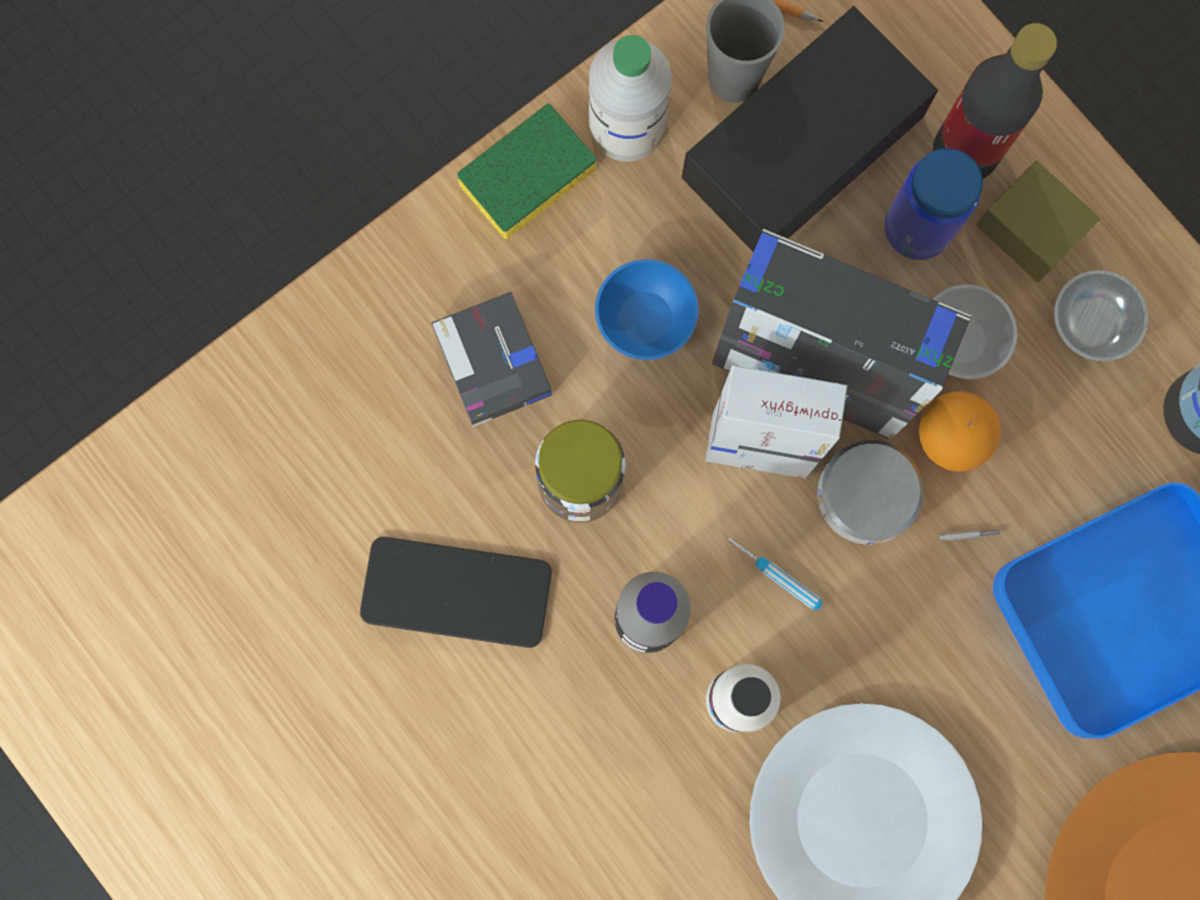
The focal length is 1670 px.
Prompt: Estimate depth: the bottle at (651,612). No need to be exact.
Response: 1.2 m

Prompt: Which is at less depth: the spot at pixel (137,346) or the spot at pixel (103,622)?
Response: The spot at pixel (103,622)

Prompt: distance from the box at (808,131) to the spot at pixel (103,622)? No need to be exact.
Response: 0.7 m

